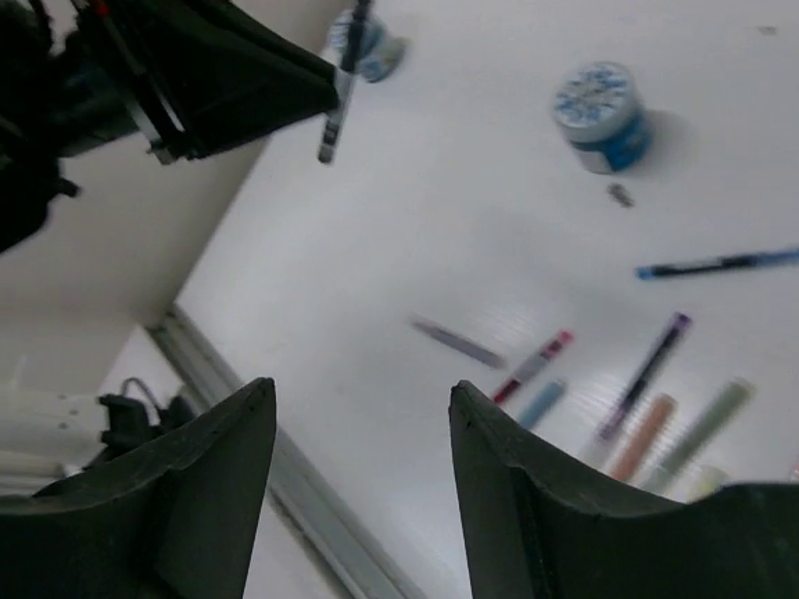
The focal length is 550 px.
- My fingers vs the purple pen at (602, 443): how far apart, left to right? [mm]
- 175 mm to the right.
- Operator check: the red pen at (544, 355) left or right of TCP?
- Right.
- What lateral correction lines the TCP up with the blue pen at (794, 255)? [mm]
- 294 mm to the right.
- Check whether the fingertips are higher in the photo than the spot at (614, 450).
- Yes.
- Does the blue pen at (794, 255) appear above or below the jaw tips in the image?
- Above.
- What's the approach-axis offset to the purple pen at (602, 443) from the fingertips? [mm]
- 117 mm.
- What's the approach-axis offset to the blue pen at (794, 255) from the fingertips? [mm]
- 199 mm.
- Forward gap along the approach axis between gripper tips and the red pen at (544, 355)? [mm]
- 197 mm.
